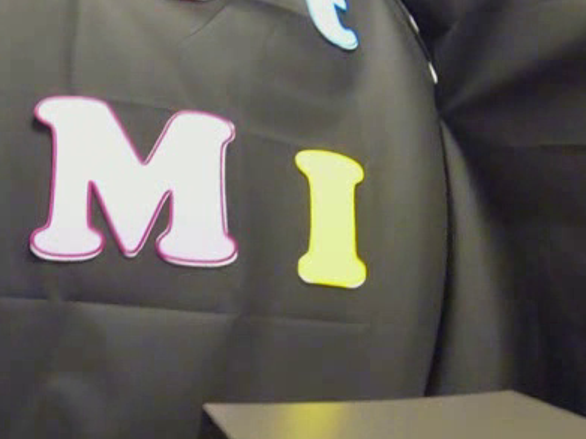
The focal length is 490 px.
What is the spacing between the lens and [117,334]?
71.3cm

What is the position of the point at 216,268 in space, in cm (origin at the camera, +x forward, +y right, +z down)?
(83.8, -13.3, 9.8)

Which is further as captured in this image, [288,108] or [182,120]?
[288,108]

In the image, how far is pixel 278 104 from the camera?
0.999m

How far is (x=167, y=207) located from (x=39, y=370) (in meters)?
0.373

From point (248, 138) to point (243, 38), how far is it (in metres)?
0.274

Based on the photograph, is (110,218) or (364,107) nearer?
(110,218)

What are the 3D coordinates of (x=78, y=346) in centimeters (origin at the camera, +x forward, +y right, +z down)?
(67.3, -32.4, 22.3)

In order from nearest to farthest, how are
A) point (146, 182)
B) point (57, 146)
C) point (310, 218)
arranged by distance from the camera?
point (57, 146), point (146, 182), point (310, 218)

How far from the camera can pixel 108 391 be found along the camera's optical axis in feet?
2.252

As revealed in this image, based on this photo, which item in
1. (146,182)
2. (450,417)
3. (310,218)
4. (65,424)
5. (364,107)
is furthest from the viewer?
(364,107)

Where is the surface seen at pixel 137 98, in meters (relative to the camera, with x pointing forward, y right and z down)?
(0.822, -0.250, -0.251)

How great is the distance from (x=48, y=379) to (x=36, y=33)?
69.5cm

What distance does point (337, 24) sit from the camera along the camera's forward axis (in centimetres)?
116.8

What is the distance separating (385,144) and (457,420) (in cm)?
84.0

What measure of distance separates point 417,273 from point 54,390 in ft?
2.643

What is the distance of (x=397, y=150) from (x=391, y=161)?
0.039m

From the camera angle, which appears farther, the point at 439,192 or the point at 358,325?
the point at 439,192

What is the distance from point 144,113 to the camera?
0.823 metres

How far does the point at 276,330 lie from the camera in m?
0.886

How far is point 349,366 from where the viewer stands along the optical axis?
3.176 ft

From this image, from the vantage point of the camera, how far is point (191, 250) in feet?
2.679

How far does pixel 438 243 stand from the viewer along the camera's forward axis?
1130mm
